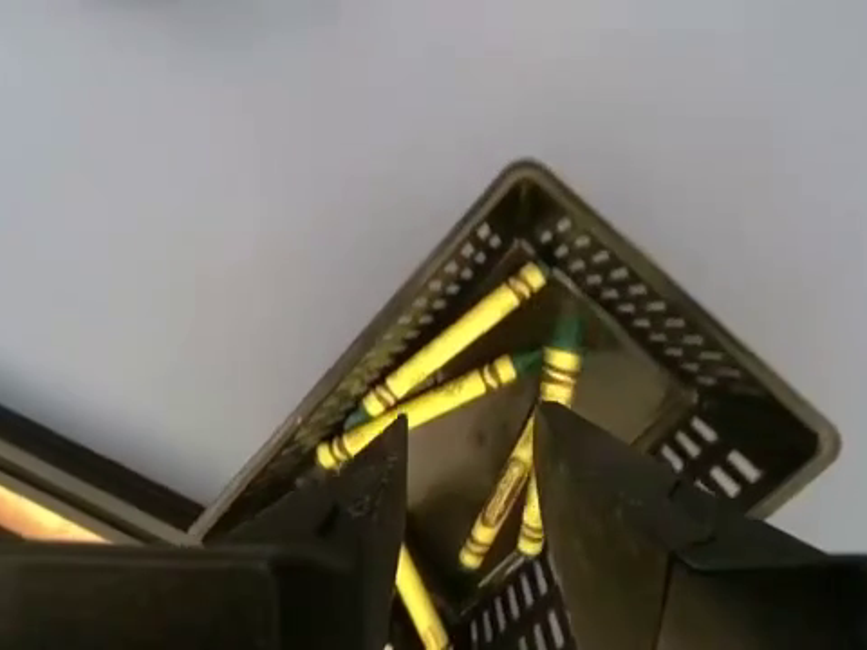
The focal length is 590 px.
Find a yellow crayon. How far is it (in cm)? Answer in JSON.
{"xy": [508, 367], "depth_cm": 20.7}
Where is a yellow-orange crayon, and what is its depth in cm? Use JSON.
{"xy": [519, 287], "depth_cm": 19.7}
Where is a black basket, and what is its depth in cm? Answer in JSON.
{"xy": [680, 390], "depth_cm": 20.8}
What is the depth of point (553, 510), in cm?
9.0
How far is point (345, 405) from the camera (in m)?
0.208
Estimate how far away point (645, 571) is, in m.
0.063
